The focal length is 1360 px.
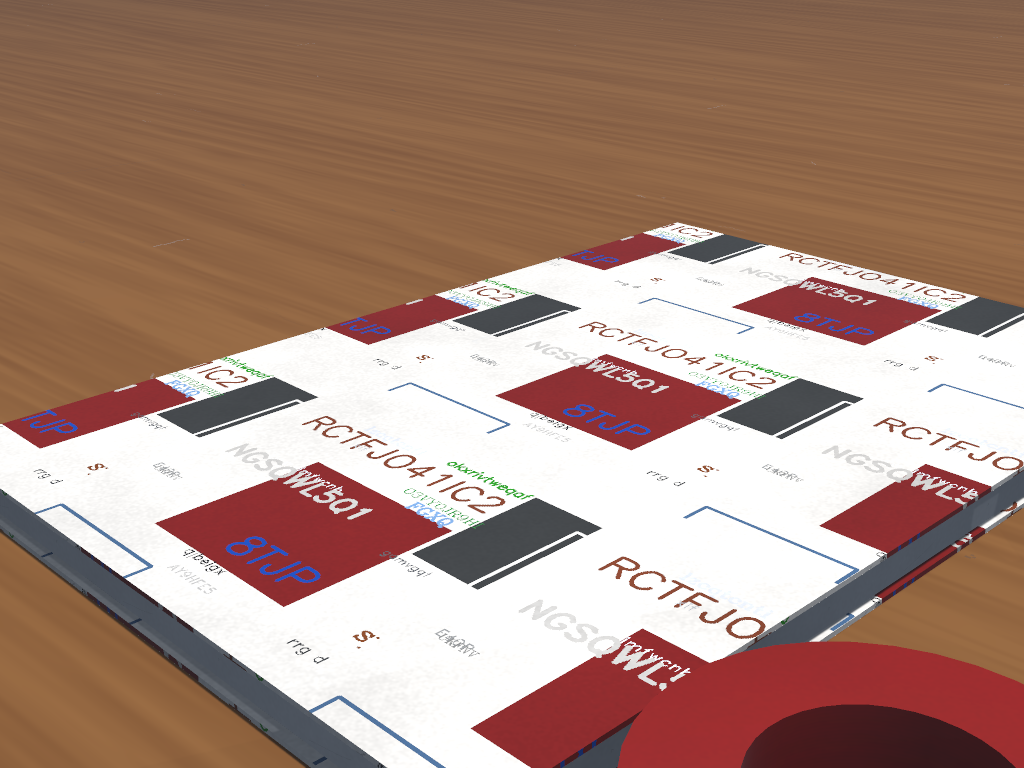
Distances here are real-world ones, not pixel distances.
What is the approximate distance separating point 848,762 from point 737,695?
0.054ft

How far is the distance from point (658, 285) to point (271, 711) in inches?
7.20

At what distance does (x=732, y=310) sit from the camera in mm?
327

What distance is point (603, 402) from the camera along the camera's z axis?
0.276m

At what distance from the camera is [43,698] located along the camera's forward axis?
7.83 inches

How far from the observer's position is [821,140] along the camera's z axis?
1.790 feet

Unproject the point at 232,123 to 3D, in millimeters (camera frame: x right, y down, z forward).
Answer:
(-119, -111, 582)

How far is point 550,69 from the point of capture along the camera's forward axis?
0.707 metres

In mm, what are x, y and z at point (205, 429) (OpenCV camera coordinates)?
(-59, 9, 264)

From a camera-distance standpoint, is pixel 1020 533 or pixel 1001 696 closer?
pixel 1001 696

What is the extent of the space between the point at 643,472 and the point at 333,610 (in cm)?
6.8

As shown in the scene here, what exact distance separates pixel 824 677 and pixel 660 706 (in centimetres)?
2.2

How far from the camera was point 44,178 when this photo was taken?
493 mm

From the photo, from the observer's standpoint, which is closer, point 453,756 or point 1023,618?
point 453,756

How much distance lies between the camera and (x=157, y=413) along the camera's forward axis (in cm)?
27.2

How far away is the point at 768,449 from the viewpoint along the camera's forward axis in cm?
25.5

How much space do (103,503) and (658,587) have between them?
9.7 cm

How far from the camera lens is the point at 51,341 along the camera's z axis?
0.337 metres

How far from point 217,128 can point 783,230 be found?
26.2 centimetres

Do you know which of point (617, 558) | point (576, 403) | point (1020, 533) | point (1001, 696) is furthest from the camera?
point (576, 403)

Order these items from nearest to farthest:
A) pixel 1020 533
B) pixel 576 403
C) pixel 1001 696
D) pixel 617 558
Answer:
1. pixel 1001 696
2. pixel 617 558
3. pixel 1020 533
4. pixel 576 403

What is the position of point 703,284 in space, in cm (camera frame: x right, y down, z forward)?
(4.9, -2.5, 34.6)
